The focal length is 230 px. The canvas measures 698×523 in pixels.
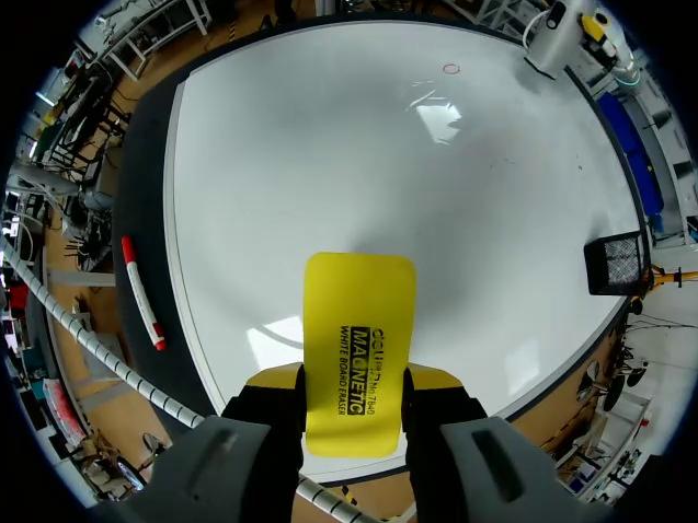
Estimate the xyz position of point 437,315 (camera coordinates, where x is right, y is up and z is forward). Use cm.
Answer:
(7.4, -4.5, 18.0)

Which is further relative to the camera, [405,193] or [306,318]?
[405,193]

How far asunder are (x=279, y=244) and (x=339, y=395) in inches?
5.11

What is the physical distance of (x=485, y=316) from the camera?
0.589 ft

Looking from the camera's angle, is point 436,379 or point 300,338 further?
point 300,338

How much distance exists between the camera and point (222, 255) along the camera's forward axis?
183 millimetres

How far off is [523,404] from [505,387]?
51 mm

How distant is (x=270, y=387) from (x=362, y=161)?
0.605ft

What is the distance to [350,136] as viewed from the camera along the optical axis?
0.194 m

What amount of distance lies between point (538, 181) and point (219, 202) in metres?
0.348

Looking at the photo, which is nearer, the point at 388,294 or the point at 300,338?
the point at 388,294

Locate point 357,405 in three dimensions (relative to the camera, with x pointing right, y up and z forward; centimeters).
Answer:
(0.4, -6.6, 9.1)

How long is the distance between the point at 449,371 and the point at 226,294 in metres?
0.209

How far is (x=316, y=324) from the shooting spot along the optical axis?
0.095m

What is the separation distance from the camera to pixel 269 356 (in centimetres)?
17.6

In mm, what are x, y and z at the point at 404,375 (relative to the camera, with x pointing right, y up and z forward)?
(25, -52, 94)

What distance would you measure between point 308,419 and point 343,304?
6.1 centimetres

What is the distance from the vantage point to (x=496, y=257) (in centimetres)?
18.4

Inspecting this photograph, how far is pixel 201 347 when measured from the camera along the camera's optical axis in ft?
0.574

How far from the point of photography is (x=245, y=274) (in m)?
0.182

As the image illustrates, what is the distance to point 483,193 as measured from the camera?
19.0 cm
